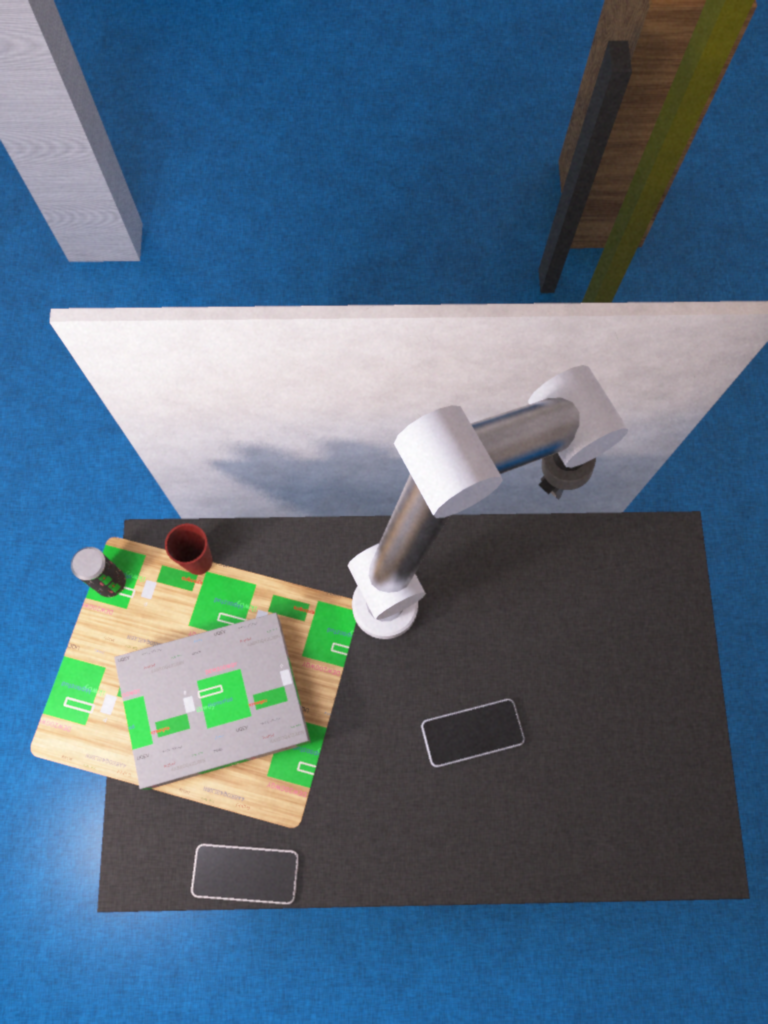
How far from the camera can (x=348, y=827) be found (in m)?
1.447

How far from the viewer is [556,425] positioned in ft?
3.373

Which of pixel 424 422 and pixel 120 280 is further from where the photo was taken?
pixel 120 280

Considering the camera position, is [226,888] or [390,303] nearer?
[226,888]

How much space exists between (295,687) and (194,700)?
15.8 centimetres

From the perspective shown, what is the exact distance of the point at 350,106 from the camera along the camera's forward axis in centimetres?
266.4

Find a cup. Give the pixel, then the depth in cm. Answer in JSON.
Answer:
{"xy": [189, 548], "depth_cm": 155.8}

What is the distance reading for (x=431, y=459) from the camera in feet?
3.106

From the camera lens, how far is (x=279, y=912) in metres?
2.017

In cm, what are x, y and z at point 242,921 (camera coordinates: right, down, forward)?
(-30.7, 88.9, 201.1)

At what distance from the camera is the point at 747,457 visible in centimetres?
235.0

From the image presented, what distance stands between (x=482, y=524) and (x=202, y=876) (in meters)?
0.722

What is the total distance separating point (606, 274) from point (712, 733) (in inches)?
42.32

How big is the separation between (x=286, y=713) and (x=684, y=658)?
0.659 meters

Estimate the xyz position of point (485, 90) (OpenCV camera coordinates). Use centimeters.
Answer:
(29.4, -122.2, 268.6)

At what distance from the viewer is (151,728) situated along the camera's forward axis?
1.433 m

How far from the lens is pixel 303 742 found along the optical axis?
1434 mm
